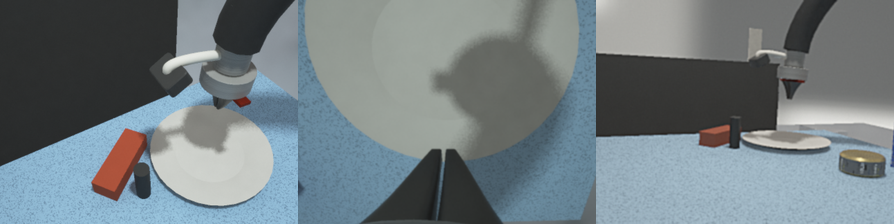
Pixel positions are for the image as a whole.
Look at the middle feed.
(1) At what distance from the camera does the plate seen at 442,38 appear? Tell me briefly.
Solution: Somewhere near 18.9 centimetres.
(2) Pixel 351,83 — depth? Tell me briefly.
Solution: About 21.1 centimetres.
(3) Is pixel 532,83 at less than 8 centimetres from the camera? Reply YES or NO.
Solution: NO
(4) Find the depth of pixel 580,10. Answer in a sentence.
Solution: The depth is 17.1 centimetres.
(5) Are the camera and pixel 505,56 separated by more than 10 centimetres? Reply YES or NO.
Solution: YES
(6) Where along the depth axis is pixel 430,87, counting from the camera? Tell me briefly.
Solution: Depth: 21.5 centimetres.
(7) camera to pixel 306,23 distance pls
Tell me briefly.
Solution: About 18.0 centimetres.
